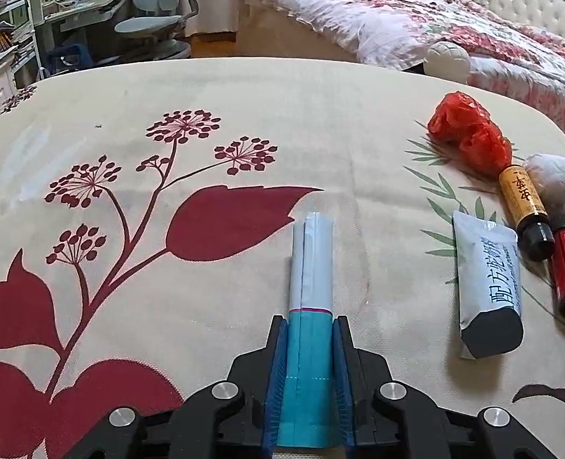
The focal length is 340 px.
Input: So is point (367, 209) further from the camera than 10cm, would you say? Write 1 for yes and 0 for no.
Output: 1
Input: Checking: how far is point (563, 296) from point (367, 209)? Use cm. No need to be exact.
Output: 12cm
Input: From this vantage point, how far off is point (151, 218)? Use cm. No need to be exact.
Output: 17cm
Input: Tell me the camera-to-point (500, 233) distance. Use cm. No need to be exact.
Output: 17cm
